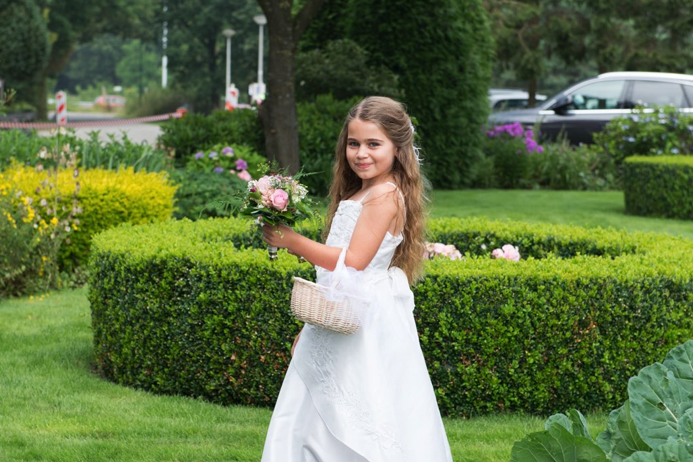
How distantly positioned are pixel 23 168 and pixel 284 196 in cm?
663

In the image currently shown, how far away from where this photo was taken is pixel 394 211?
3260 millimetres

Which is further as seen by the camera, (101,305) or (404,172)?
(101,305)

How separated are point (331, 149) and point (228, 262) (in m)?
7.38

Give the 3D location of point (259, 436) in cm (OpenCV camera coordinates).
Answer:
(-38, 90, 453)

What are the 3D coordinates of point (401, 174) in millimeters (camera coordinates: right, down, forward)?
(181, -185, 3387)

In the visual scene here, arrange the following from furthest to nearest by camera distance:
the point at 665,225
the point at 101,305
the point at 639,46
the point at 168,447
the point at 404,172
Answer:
the point at 639,46
the point at 665,225
the point at 101,305
the point at 168,447
the point at 404,172

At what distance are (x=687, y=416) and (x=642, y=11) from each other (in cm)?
2913

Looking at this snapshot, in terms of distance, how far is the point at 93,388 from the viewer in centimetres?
534

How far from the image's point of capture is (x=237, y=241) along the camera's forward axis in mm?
6149

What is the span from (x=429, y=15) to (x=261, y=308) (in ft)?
31.4

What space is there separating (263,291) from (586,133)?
12.5m

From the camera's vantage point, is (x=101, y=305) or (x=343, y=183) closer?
(x=343, y=183)

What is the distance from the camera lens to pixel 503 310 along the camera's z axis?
15.6 ft

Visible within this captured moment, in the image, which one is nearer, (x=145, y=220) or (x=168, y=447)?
(x=168, y=447)

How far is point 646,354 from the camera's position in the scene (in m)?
4.96

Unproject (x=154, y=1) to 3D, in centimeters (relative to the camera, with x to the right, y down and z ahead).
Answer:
(-909, -1084, 4860)

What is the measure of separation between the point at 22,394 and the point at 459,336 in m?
2.23

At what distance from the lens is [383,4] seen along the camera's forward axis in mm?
13791

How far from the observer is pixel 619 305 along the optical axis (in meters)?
4.89

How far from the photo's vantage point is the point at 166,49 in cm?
5535

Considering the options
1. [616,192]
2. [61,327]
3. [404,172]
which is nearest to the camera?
[404,172]

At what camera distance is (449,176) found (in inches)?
556
